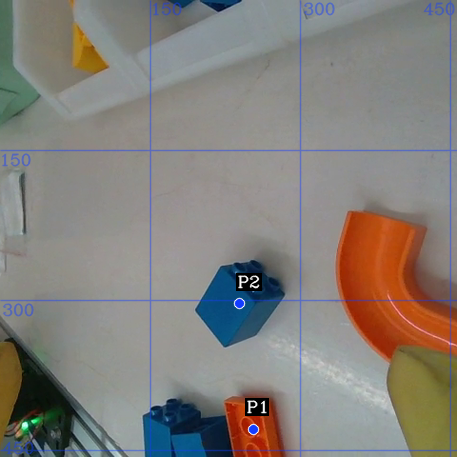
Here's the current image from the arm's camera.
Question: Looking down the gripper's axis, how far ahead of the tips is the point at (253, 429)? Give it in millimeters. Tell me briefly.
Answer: 87 mm from the fingertips.

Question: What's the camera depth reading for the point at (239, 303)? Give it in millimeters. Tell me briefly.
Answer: Roughly 215 mm from the viewpoint.

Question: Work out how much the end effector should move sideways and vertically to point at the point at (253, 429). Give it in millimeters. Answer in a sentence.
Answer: It needs 33 mm right and 151 mm down.

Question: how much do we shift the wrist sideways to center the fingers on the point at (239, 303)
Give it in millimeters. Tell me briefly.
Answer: Close to 21 mm right.

